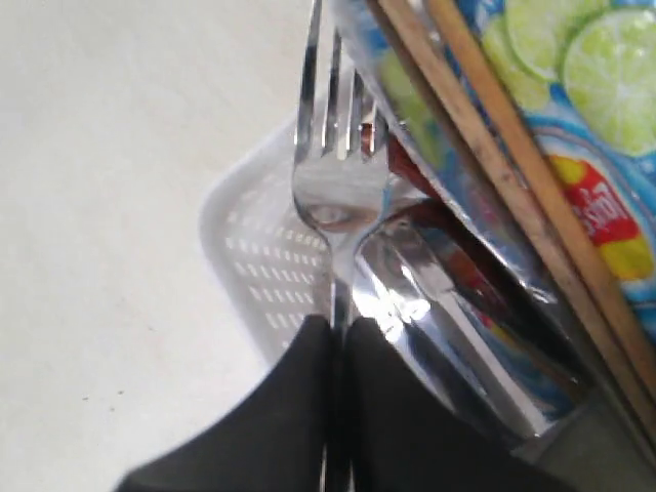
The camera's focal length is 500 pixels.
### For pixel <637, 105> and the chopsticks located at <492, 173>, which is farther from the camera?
The chopsticks located at <492, 173>

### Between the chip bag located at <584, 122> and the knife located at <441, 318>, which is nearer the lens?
The chip bag

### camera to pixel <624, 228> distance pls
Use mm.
~123 millimeters

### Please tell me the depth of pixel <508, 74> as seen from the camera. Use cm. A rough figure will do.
~12 centimeters

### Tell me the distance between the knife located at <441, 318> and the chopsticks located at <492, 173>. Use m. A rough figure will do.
~0.05 meters

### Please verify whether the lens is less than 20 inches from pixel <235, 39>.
Yes

